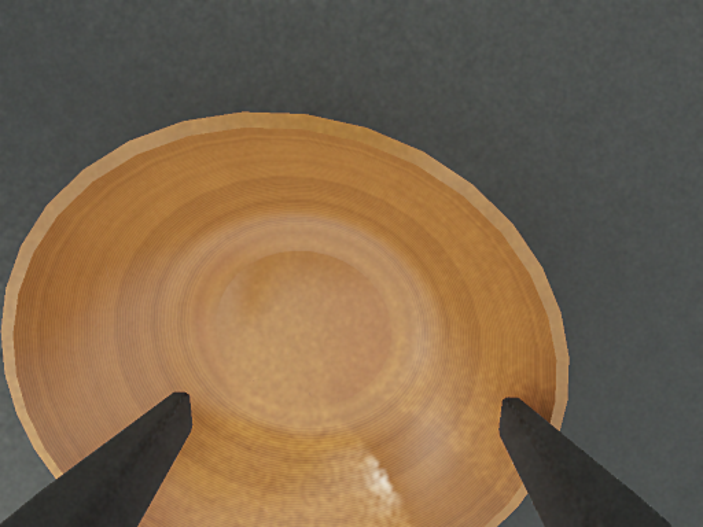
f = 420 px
straight-line distance the bowl at x=286, y=325 to the spot at pixel x=44, y=179: 0.09 m
camera depth of the spot at pixel x=88, y=177: 0.09 m
farther one between the spot at pixel x=481, y=83 and the bowl at x=286, y=325: the bowl at x=286, y=325
the spot at pixel x=702, y=128 depth: 0.12 m
the spot at pixel x=657, y=117 z distance from camera: 0.12 m
